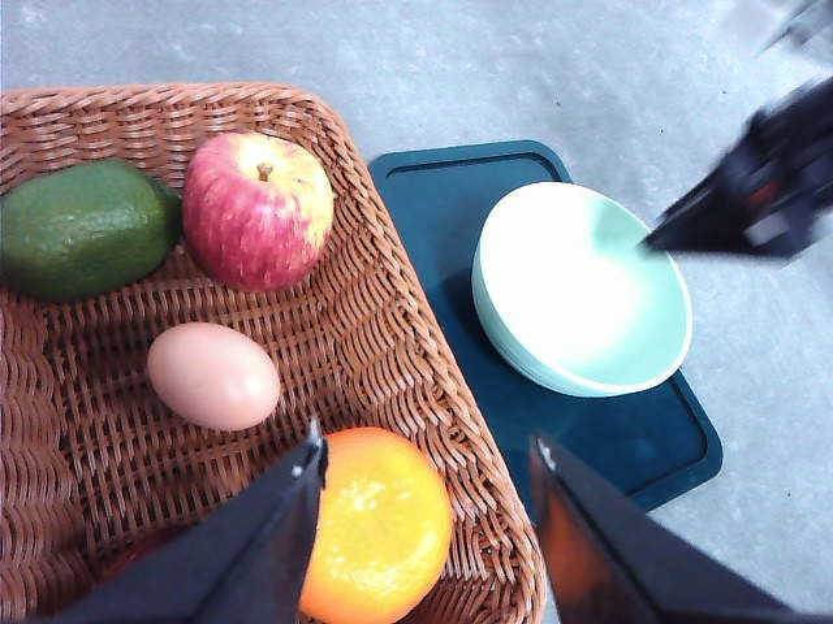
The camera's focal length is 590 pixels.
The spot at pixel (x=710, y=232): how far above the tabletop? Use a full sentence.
Relative to the tabletop, the height of the spot at pixel (x=710, y=232) is 3.9in.
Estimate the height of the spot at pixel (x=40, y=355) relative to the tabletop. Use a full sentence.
Measured up from the tabletop, the spot at pixel (x=40, y=355) is at 0.6in.
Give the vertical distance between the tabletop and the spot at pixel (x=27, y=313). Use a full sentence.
Relative to the tabletop, the height of the spot at pixel (x=27, y=313) is 0.8in.
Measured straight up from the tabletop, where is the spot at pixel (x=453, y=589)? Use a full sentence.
Measured up from the tabletop, the spot at pixel (x=453, y=589) is at 1.4in.
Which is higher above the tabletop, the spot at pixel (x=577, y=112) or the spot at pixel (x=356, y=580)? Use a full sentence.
Of the spot at pixel (x=577, y=112) and the spot at pixel (x=356, y=580), the spot at pixel (x=356, y=580) is higher.
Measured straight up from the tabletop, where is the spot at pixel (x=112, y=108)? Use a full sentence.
Measured up from the tabletop, the spot at pixel (x=112, y=108) is at 2.4in.
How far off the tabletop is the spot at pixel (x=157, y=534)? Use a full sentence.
Relative to the tabletop, the height of the spot at pixel (x=157, y=534) is 0.6in.
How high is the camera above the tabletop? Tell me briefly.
The camera is 11.9in above the tabletop.
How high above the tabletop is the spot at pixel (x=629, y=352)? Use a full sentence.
Relative to the tabletop, the height of the spot at pixel (x=629, y=352) is 1.3in.
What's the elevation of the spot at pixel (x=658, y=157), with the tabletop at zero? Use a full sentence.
Relative to the tabletop, the height of the spot at pixel (x=658, y=157) is 0.0in.
